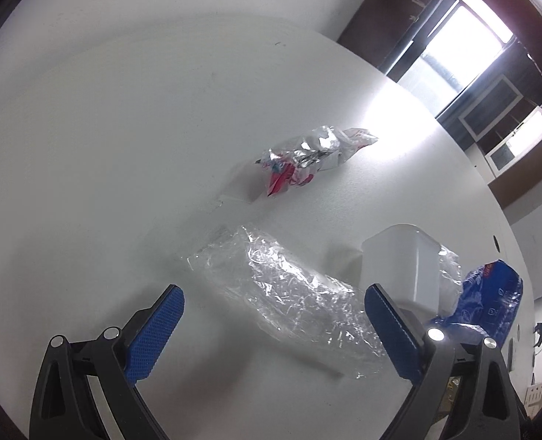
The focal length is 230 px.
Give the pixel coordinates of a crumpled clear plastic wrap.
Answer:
[293,299]

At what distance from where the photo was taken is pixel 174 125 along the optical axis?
0.592 ft

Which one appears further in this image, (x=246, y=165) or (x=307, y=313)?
(x=246, y=165)

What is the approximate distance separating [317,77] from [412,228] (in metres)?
0.344

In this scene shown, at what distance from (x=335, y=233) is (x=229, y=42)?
390mm

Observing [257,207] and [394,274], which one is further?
[257,207]

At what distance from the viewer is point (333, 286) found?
0.155 metres

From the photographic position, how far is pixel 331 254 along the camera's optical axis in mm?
175

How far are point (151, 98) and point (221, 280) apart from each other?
198mm

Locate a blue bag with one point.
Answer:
(492, 299)

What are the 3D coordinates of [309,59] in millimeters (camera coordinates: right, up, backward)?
(83, 357, -404)

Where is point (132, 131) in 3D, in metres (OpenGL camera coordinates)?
(-0.122, 0.078, -0.161)

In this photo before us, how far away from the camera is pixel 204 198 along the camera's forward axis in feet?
0.518

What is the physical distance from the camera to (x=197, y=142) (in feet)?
0.590

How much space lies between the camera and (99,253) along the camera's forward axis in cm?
11.2

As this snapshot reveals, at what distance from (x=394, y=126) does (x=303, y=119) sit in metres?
0.252

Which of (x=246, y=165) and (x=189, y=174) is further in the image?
(x=246, y=165)

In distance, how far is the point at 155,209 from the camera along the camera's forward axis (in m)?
0.140

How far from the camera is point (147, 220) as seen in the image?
13.4cm

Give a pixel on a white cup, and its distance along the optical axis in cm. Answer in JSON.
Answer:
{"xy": [400, 265], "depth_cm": 13.2}
